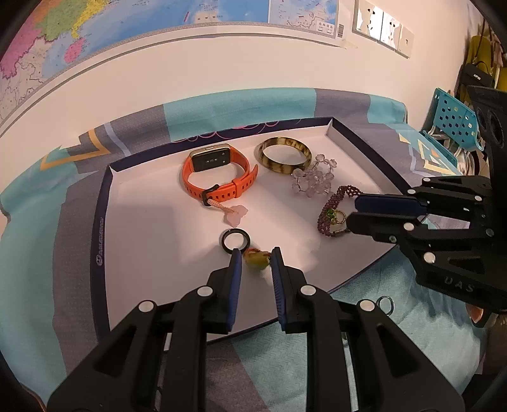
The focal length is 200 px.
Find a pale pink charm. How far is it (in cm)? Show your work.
Pixel: (233, 218)
Opposite edges: (227, 223), (239, 204)
Size in pixels = √((239 − 227)² + (223 − 204)²) = 22 px
Actual size ≈ 1.9 cm
Distance from the camera = focal length × actual size / size in pixels = 200 × 1.9 / 22 = 17.3 cm
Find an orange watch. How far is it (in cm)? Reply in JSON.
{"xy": [208, 157], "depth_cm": 19.1}
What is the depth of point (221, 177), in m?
0.20
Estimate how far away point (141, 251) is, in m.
0.14
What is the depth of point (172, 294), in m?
0.12
